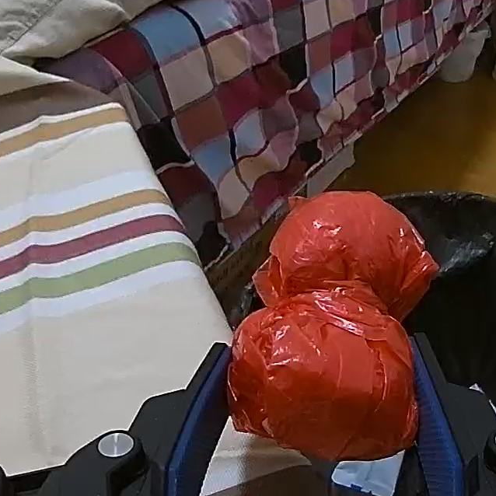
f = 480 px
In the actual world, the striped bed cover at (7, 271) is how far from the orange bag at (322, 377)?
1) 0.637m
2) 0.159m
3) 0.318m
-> 2
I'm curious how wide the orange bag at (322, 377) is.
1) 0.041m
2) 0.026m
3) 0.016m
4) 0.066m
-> 1
